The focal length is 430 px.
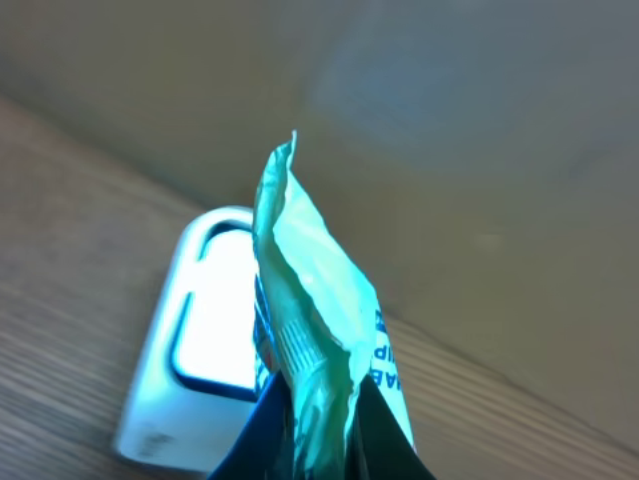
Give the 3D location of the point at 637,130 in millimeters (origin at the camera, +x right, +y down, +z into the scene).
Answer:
(151, -52, 200)

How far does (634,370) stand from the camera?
1.006ft

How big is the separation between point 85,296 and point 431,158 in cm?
21.9

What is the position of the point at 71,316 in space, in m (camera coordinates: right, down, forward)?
(-0.142, 0.044, 0.249)

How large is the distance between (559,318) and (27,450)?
32.3 centimetres

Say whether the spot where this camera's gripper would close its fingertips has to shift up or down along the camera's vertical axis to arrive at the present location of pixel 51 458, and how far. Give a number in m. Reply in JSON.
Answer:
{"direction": "down", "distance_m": 0.071}

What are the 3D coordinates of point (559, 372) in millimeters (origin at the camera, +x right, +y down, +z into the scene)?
(191, 105, 335)

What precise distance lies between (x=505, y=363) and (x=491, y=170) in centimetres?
18.7

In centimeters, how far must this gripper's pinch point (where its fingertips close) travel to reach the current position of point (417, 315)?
26.2

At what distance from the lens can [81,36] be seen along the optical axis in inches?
10.80

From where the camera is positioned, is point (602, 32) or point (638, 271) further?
point (638, 271)

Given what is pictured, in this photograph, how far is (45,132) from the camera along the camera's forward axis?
1.010 feet

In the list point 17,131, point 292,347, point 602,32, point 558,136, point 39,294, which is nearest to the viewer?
point 292,347

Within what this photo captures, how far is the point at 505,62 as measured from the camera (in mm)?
200

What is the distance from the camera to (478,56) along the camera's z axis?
7.95 inches

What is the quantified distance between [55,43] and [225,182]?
14.0 cm

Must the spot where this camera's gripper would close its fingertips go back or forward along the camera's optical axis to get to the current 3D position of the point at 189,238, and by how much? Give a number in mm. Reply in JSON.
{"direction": "forward", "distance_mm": 117}

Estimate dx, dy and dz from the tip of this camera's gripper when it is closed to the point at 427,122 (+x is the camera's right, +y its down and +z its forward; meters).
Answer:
(0.057, -0.099, 0.138)

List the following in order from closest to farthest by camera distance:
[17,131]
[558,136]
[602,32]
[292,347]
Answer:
[292,347]
[602,32]
[558,136]
[17,131]

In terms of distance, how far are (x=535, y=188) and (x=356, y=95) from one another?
11.3cm

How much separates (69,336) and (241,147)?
0.152 metres

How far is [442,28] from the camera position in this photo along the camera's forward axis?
0.199 meters

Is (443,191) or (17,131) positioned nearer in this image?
(443,191)

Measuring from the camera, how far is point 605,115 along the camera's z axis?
200 millimetres

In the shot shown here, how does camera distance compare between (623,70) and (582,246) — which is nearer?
(623,70)

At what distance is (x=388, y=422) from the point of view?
7.0 centimetres

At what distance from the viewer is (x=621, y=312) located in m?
0.276
